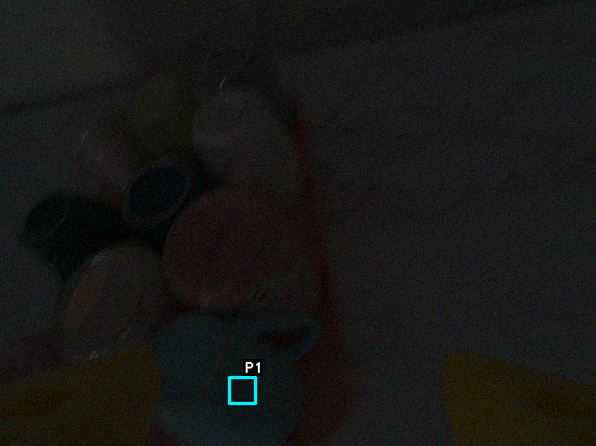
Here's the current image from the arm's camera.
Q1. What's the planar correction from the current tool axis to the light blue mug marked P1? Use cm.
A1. To line the gripper up with the light blue mug marked P1, it should move 3 cm left and 11 cm down.

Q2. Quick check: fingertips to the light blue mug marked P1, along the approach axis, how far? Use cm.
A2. The light blue mug marked P1 lies ahead of the gripper tips, along the gripper axis, by 8 cm.

